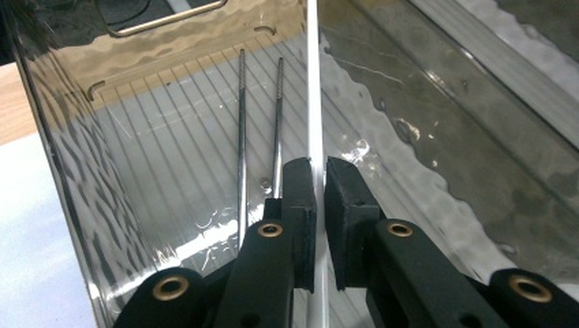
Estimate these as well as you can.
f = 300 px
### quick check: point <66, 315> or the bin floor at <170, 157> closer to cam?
point <66, 315>

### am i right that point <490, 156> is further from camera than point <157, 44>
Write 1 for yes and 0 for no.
0

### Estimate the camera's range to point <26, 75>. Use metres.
0.118 metres

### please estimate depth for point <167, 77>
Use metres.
0.213 metres

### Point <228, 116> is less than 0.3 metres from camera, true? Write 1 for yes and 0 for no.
1

